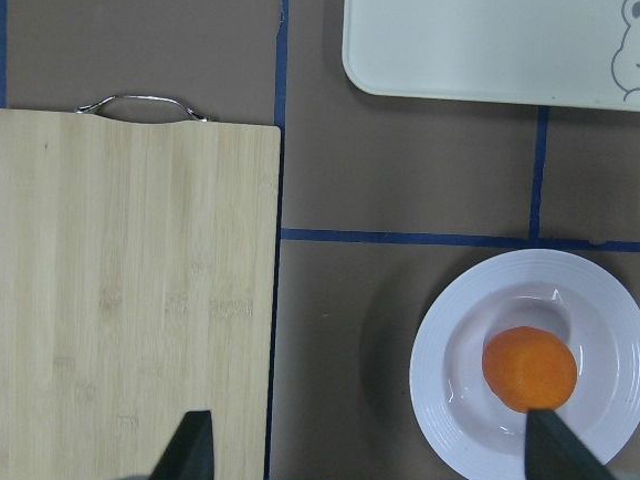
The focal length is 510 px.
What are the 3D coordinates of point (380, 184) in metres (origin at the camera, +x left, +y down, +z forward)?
(-0.056, -0.051, 0.471)

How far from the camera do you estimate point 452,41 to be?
460mm

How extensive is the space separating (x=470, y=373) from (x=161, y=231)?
312 mm

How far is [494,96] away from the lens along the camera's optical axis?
0.466 meters

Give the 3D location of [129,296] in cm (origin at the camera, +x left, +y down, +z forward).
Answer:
(16.8, 5.0, 45.6)

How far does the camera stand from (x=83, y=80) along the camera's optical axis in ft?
1.482

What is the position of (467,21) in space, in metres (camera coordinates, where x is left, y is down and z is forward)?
(-0.132, -0.196, 0.460)

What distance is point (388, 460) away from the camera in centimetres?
49.3

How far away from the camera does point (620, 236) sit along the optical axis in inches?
19.12

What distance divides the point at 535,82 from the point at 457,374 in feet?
0.913

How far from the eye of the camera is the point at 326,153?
0.467m

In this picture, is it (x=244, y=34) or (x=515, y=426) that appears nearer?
(x=244, y=34)

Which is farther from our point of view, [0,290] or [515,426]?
[515,426]

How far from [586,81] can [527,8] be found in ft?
0.282

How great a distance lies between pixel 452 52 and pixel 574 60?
0.114 meters

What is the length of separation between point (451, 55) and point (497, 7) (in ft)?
0.198

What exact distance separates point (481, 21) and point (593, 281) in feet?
0.830

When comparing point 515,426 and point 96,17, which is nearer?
point 96,17

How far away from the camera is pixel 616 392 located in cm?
46.7

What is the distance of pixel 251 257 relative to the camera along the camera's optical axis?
0.458 metres

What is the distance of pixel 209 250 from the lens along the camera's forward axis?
0.456 meters
